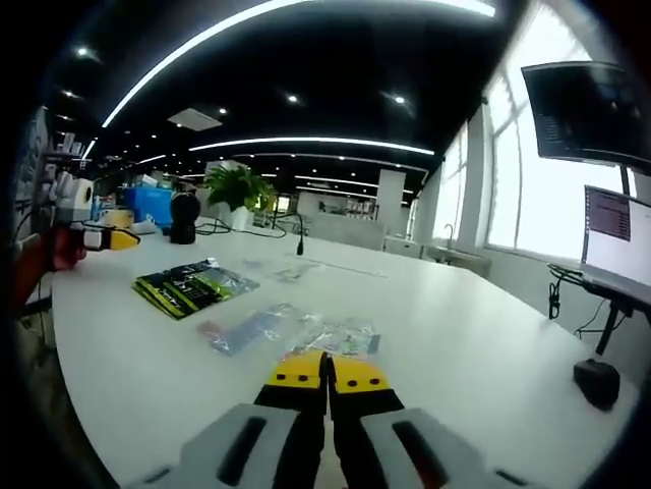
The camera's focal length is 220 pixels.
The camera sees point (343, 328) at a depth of 24.1 centimetres.
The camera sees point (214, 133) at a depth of 400.3 centimetres.
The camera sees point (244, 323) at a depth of 20.5 centimetres.
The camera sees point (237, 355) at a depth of 15.3 centimetres.
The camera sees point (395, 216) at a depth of 504.6 centimetres.
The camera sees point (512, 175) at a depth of 129.1 centimetres.
